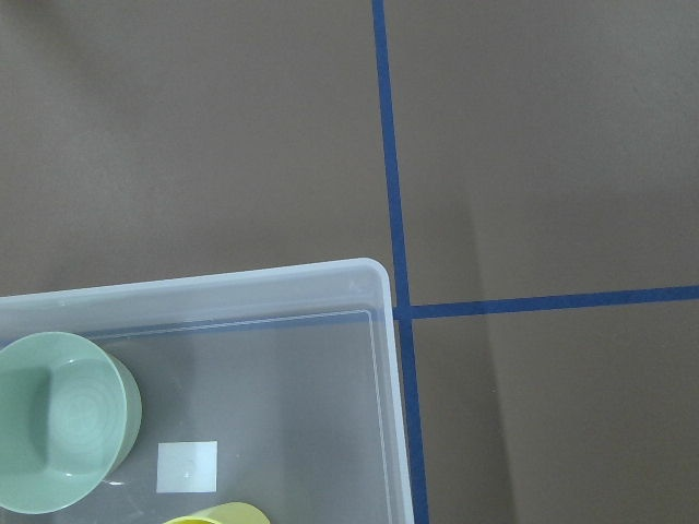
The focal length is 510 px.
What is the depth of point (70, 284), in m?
0.42
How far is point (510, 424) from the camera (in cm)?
36.2
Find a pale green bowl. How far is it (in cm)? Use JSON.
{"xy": [69, 397], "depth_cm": 39.7}
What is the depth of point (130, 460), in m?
0.38
